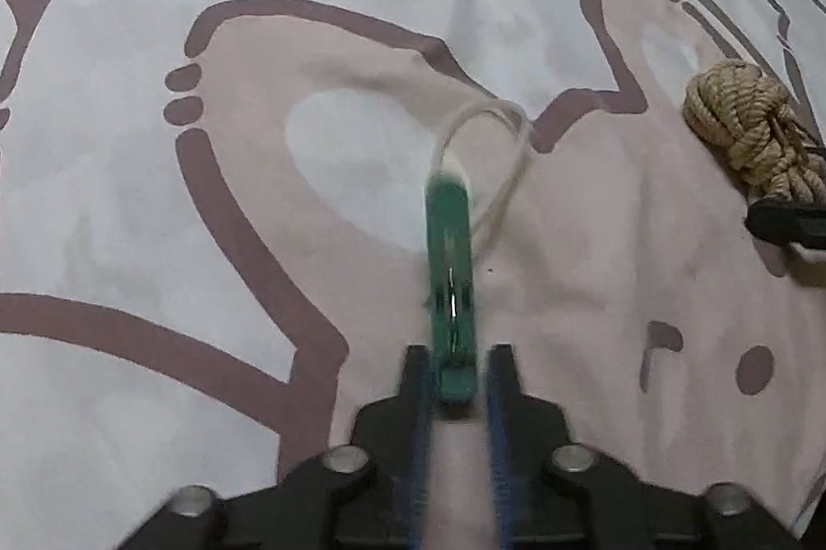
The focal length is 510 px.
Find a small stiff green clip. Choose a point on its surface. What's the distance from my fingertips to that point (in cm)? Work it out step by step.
Where the fingertips would meet: pixel (454, 366), depth ≈ 13.1 cm
Small stiff green clip: pixel (444, 198), depth ≈ 14.0 cm
Ahead = object depth - fingertip depth = 14.0 - 13.1 = 0.9 cm
Right of the fingertips ≈ -0.3 cm
Down from the fingertips ≈ -4.5 cm
Straight-line distance = sqrt(ahead^2 + right^2 + down^2) = sqrt(0.9^2 + (-0.3)^2 + (-4.5)^2) = 4.6 cm
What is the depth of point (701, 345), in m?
0.150
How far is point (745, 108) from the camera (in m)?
0.171
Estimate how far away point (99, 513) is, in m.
0.085
